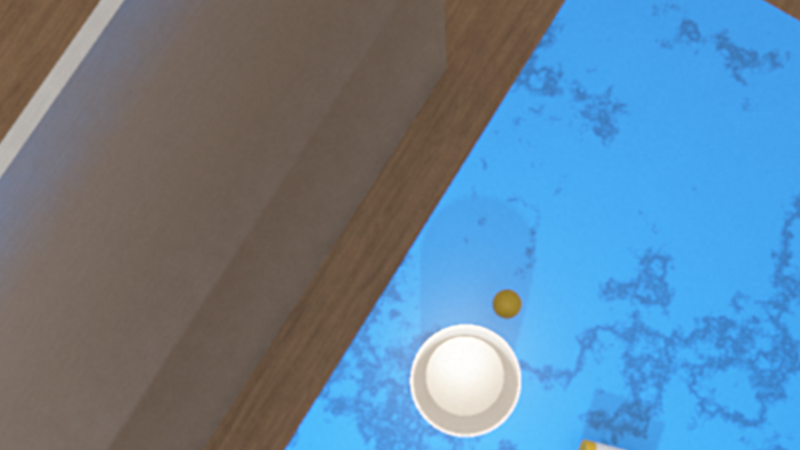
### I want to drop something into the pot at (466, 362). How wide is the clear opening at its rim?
14.1 centimeters.

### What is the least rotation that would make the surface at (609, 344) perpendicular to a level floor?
90 degrees.

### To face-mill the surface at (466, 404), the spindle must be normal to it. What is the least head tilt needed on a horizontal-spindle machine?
90 degrees.

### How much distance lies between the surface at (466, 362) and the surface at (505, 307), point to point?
10.2 centimeters.

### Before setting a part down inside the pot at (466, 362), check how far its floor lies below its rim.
8.1 centimeters.

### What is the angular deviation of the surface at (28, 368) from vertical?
0 degrees.

